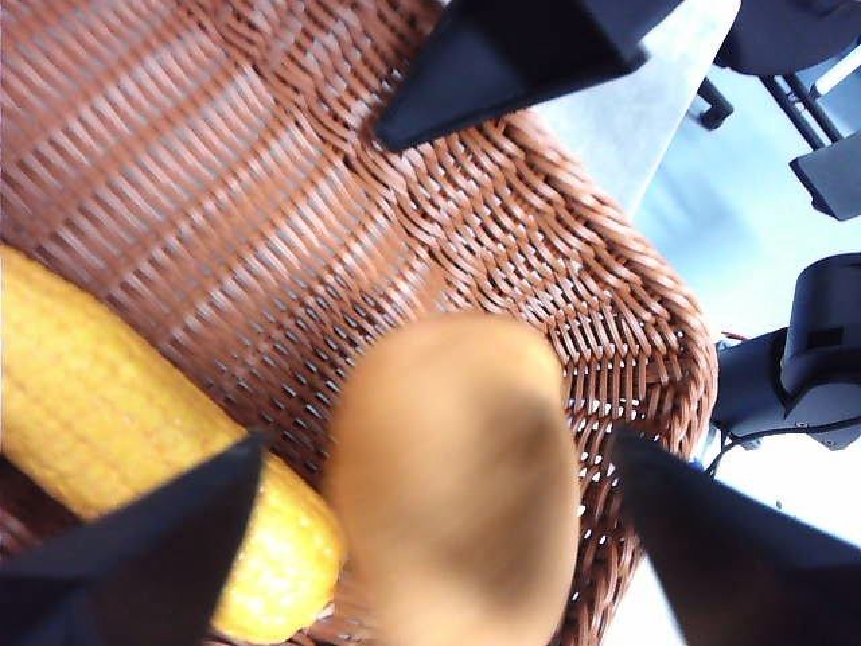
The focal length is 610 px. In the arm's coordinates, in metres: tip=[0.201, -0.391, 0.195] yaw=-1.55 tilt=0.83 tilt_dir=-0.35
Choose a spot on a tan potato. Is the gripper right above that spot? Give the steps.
Tan potato: pixel (458, 483)
Spot straight below the gripper: (375, 481)
Error right in the picture ≈ 0.020 m
Error up in the picture ≈ -0.001 m
Picture right, in the arm's axes = (cos(yaw), sin(yaw)) = (cos(-1.55), sin(-1.55)) = (0.021, -1.000)
Picture up, in the arm's axes = (-sin(yaw), cos(yaw)) = (1.000, 0.021)
Move = error right × picture right + error up × picture up = 0.020 × (0.021, -1.000) + (-0.001) × (1.000, 0.021) = (-0.001, -0.020) m
Target = tip + move = (0.201, -0.391) + (-0.001, -0.020) = (0.200, -0.411) m
Distance to move = √((-0.001)² + (-0.020)²) = 0.02002 m
Lined up (within 0.02 m)? 0.02002 ≥ 0.02, so no
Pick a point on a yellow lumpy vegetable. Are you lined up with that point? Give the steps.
Yellow lumpy vegetable: pixel (120, 417)
Spot straight below the gripper: (375, 481)
Error right in the picture ≈ -0.071 m
Error up in the picture ≈ 0.016 m
Picture right, in the arm's axes = (cos(yaw), sin(yaw)) = (cos(-1.55), sin(-1.55)) = (0.021, -1.000)
Picture up, in the arm's axes = (-sin(yaw), cos(yaw)) = (1.000, 0.021)
Move = error right × picture right + error up × picture up = -0.071 × (0.021, -1.000) + 0.016 × (1.000, 0.021) = (0.015, 0.071) m
Target = tip + move = (0.201, -0.391) + (0.015, 0.071) = (0.216, -0.320) m
Distance to move = √(0.015² + 0.071²) = 0.073 m
Lined up (within 0.02 m)? 0.073 ≥ 0.02, so no
